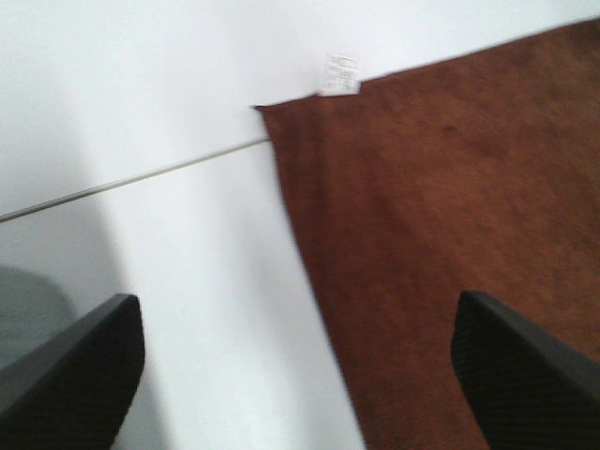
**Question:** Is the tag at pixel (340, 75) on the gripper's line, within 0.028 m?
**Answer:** No.

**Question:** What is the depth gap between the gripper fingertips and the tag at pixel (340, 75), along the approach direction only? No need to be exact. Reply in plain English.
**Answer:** It's 0.27 m.

